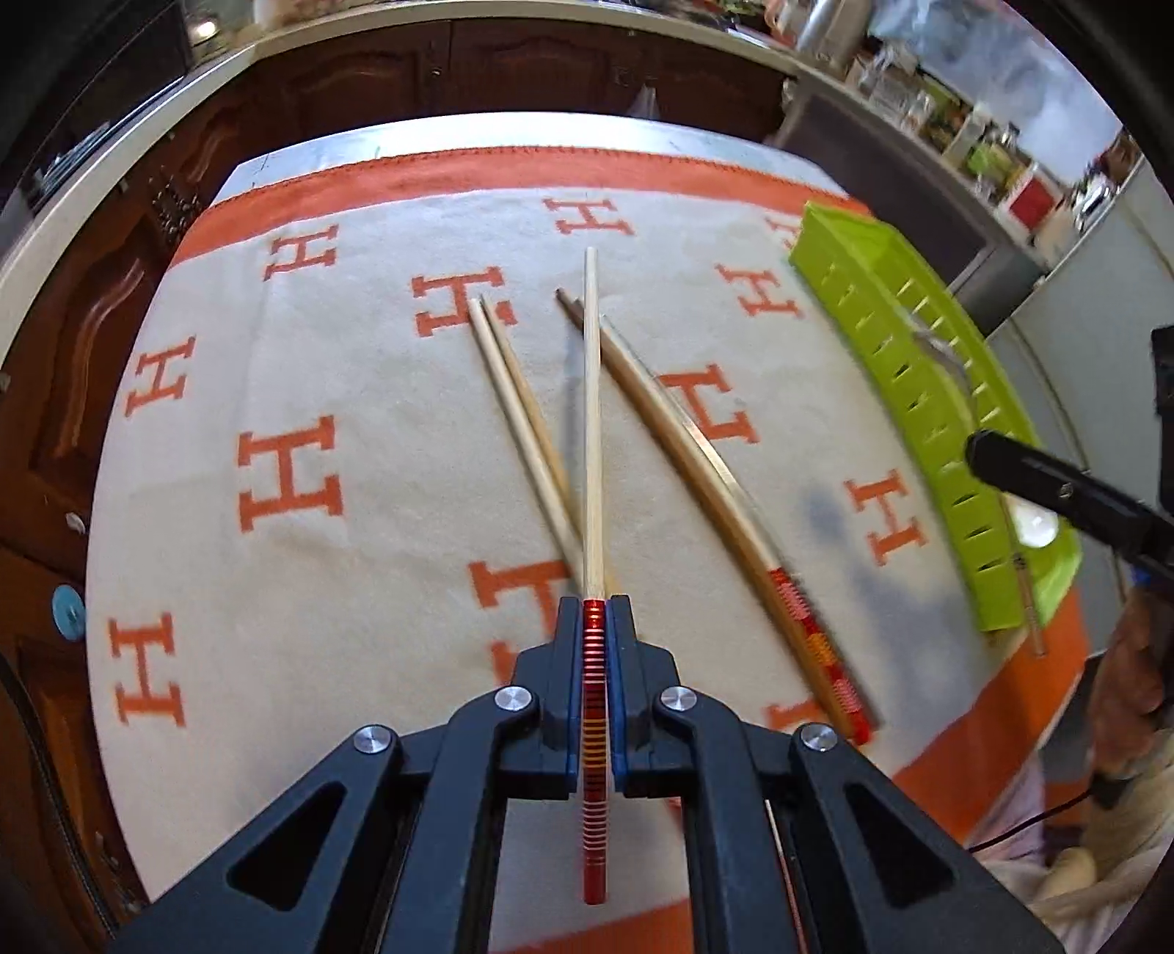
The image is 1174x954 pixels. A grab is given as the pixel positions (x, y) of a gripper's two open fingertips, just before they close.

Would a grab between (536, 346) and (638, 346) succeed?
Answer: Yes

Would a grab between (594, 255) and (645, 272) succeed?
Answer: No

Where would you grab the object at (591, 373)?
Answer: [[557, 349], [618, 357]]

